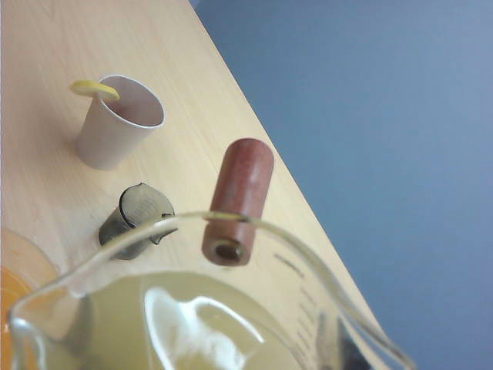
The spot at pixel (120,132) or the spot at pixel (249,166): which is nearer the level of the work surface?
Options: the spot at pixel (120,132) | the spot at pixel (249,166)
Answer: the spot at pixel (120,132)
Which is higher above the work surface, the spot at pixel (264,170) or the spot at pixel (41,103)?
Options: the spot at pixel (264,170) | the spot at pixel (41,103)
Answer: the spot at pixel (264,170)
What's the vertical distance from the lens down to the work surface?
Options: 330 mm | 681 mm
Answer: 330 mm
